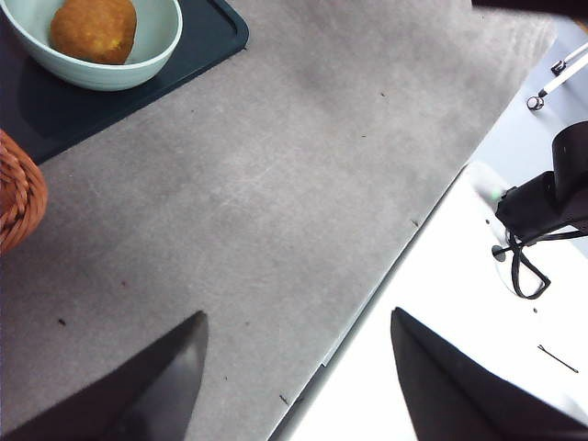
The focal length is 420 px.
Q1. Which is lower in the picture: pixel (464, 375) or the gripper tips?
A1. Pixel (464, 375).

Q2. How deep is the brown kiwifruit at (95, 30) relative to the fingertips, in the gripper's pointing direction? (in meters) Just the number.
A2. 0.228

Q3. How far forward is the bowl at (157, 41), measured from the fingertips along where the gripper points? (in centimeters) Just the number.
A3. 27.1

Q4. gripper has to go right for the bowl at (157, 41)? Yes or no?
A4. No.

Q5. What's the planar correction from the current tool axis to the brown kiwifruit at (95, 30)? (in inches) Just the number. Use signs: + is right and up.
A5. [-5.9, 3.7]

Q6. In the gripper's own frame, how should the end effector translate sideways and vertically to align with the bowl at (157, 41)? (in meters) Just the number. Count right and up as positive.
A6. [-0.119, 0.089]

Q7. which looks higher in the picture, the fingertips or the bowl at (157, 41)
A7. The bowl at (157, 41).

